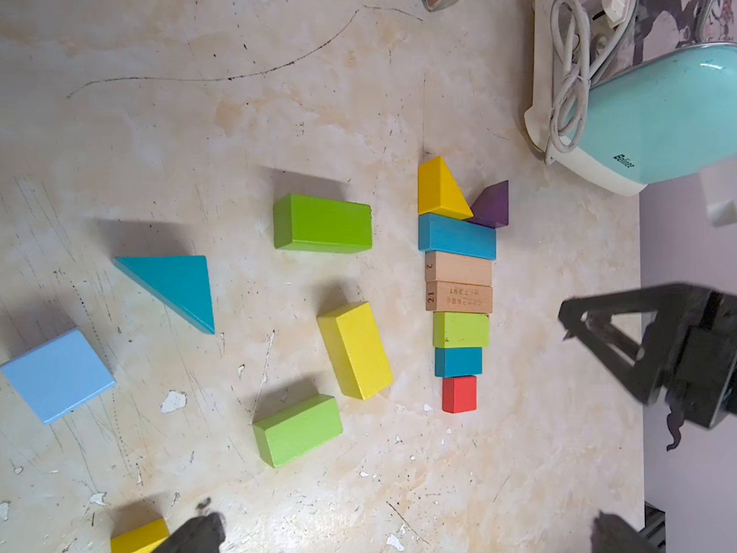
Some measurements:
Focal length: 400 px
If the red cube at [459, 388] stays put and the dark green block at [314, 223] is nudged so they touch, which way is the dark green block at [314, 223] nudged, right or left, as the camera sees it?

right

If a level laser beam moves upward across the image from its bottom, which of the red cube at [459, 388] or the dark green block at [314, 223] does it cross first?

the red cube

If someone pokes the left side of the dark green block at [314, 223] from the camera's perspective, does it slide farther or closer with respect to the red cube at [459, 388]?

closer

